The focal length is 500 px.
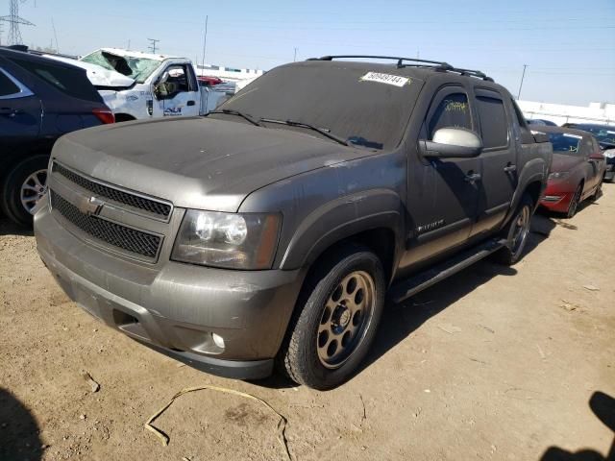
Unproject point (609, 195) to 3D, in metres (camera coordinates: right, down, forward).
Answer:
(7.23, -0.84, 11.98)

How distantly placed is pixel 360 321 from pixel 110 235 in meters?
1.55

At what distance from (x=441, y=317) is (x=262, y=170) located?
2.37 metres

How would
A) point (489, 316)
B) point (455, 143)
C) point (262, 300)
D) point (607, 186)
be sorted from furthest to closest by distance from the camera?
point (607, 186) → point (489, 316) → point (455, 143) → point (262, 300)

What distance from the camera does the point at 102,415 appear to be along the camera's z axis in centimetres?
249

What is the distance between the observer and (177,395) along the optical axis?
272 centimetres

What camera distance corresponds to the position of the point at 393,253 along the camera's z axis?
312 cm

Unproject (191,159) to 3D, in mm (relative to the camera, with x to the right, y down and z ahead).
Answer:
(-582, -355, 2518)

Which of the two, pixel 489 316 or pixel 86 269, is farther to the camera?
pixel 489 316

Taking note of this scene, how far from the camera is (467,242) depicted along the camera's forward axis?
4.21 metres

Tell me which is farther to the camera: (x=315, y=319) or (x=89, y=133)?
(x=89, y=133)

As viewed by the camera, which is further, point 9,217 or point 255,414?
point 9,217

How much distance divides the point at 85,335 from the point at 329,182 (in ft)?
6.12

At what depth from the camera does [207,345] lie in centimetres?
235

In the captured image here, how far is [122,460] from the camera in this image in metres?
2.23

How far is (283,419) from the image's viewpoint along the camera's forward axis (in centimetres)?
264

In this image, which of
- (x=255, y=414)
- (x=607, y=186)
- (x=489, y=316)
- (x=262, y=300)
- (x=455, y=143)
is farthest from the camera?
(x=607, y=186)

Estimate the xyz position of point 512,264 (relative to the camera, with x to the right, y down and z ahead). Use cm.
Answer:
(236, 39, 576)

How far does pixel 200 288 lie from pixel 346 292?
3.29 feet

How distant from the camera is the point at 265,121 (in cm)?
353

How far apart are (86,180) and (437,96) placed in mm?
2347

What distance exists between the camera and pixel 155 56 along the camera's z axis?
9602 millimetres

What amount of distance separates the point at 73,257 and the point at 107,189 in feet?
1.27
